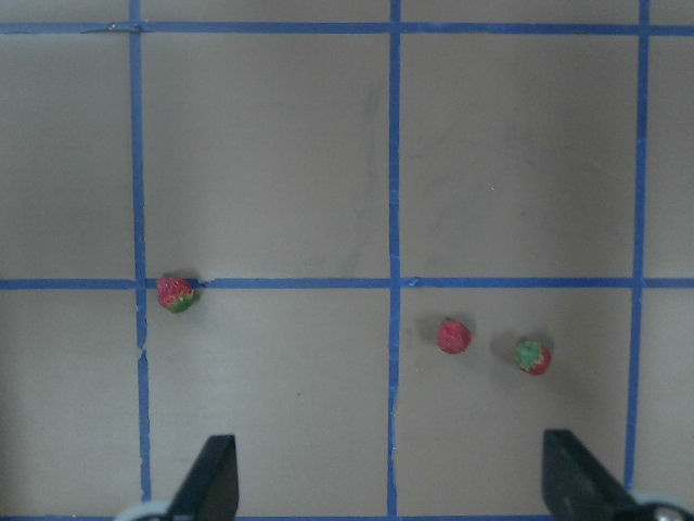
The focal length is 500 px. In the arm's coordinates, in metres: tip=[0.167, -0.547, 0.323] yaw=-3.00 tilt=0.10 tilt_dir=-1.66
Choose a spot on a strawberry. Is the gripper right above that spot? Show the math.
Strawberry: pixel (175, 292)
Going straight down, the gripper lands at: (358, 318)
Error right in the image: about -0.165 m
Error up in the image: about 0.032 m
Image right, in the arm's axes = (cos(yaw), sin(yaw)) = (cos(-3.00), sin(-3.00)) = (-0.990, -0.141)
Image up, in the arm's axes = (-sin(yaw), cos(yaw)) = (0.141, -0.990)
Move = error right * image right + error up * image up = -0.165 * (-0.990, -0.141) + 0.032 * (0.141, -0.990) = (0.168, -0.008) m
Goal = tip + move = (0.167, -0.547) + (0.168, -0.008) = (0.335, -0.555) m
Length of the move = sqrt(0.168^2 + (-0.008)^2) = 0.168 m
Lined up (within 0.02 m)? 0.168 >= 0.02, so no
